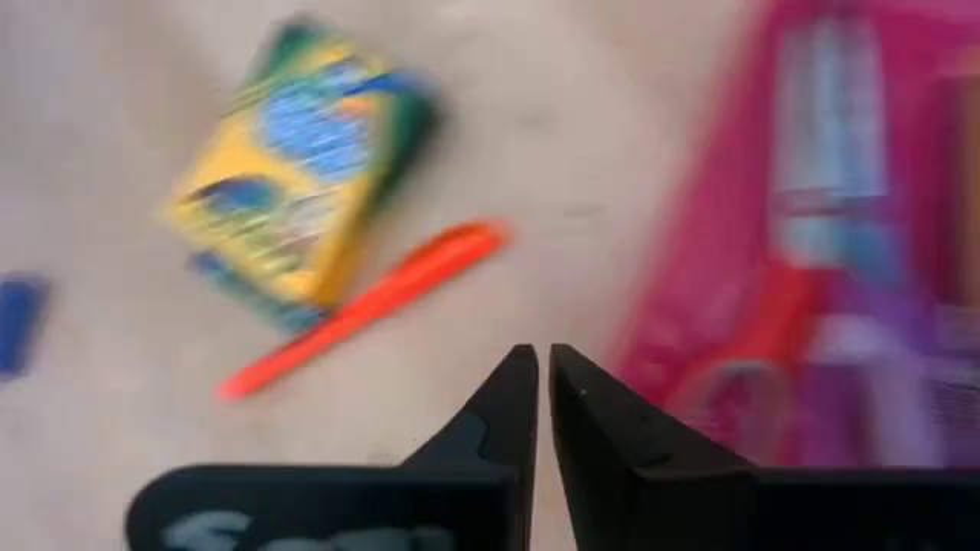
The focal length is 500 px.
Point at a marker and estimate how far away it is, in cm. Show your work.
Location: (368, 306)
Edges: (220, 388), (500, 224)
Size in pixels = sqrt((500 - 220)^2 + (388 - 224)^2) = 324 px
Actual size: about 14.6 cm
Distance = focal length * actual size / size in pixels = 500 * 14.6 / 324 = 22.5 cm
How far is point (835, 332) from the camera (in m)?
0.164
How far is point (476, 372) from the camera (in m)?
0.204
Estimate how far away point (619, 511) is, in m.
0.064
